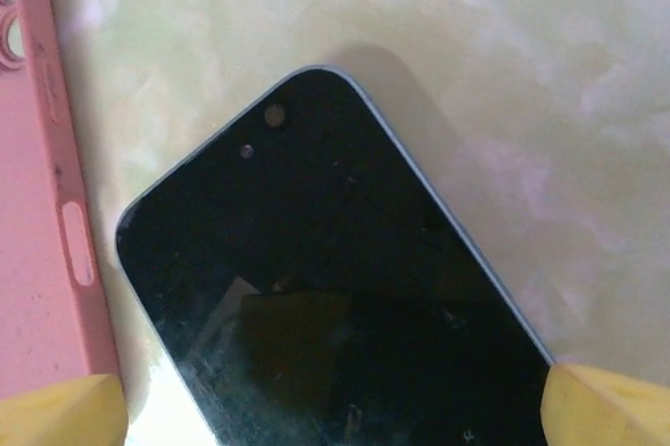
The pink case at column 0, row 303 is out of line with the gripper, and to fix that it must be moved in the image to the right.
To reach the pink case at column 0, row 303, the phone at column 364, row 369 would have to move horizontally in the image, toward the left.
